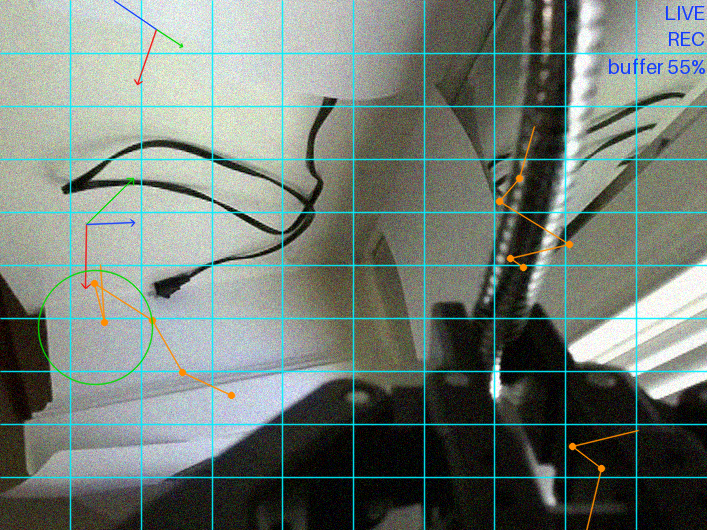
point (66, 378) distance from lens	80 cm
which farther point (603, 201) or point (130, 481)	point (130, 481)
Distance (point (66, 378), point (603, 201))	63 cm
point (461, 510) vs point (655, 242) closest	point (461, 510)
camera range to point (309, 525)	11 cm
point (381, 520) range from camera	12 cm
